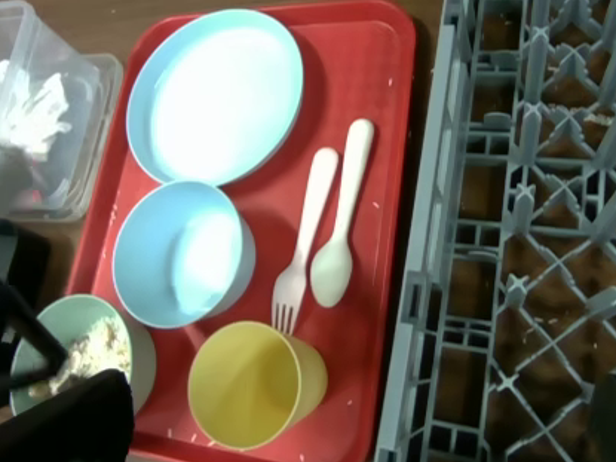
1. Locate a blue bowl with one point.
<180, 256>
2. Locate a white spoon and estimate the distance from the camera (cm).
<340, 220>, 38.9 cm
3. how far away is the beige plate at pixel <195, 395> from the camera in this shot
I can't spot any beige plate.
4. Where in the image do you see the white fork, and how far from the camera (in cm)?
<303, 242>, 39.6 cm
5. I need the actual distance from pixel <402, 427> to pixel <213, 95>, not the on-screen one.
Roughly 35.2 cm.
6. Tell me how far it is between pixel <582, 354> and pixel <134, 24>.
Roughly 54.3 cm.
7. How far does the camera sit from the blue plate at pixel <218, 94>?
Roughly 47.4 cm.
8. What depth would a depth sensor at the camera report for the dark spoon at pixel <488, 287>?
I can't answer that: there isn't a dark spoon in the photo.
